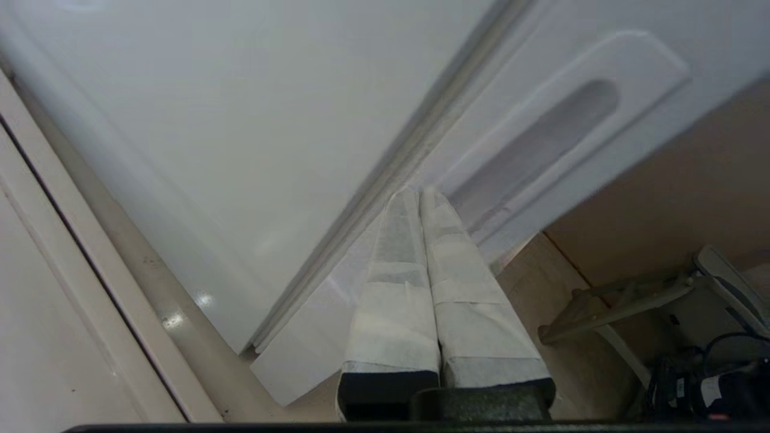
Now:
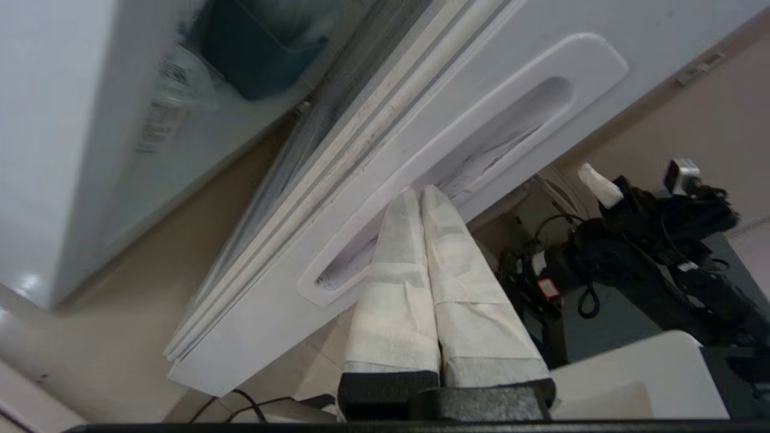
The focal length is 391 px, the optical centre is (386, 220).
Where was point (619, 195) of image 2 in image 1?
out of view
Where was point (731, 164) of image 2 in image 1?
out of view
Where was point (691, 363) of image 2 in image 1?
out of view
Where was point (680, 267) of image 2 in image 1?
out of view
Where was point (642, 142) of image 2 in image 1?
out of view
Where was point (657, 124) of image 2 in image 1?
out of view
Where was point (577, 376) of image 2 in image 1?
out of view
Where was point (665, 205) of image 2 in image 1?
out of view
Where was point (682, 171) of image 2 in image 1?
out of view
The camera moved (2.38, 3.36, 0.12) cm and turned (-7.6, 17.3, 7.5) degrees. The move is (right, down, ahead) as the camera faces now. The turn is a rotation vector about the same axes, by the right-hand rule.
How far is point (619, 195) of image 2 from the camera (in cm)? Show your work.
Same point in image 1: out of view, so can't triangulate
Estimated depth ≈ 52.5 cm
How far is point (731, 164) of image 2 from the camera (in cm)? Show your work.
Same point in image 1: out of view, so can't triangulate
Estimated depth ≈ 116.1 cm
